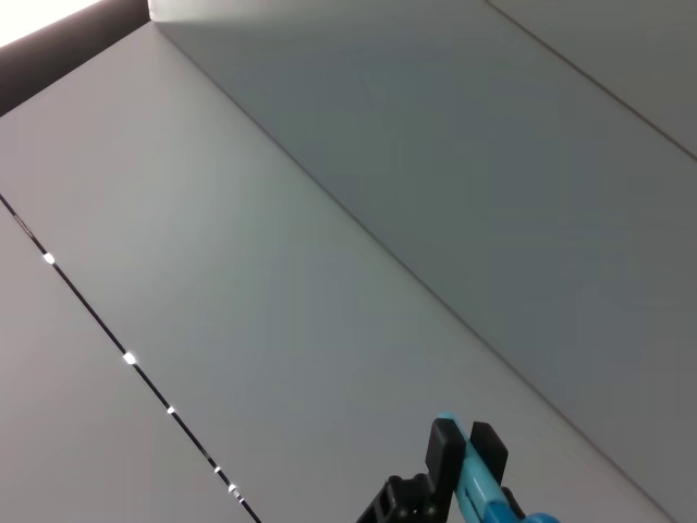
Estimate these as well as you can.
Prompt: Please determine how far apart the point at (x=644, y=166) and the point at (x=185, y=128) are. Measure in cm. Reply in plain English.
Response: It comes to 70.3 centimeters.

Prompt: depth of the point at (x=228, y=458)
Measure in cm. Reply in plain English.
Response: About 77.6 centimeters.

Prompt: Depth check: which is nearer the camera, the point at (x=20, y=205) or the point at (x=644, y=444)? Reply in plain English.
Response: That would be the point at (x=644, y=444).

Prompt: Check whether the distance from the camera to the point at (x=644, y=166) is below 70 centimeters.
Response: Yes

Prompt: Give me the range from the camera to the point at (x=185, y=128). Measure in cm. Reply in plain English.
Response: Close to 101.3 centimeters.

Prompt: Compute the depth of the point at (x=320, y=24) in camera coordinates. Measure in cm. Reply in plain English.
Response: Depth: 73.5 centimeters.

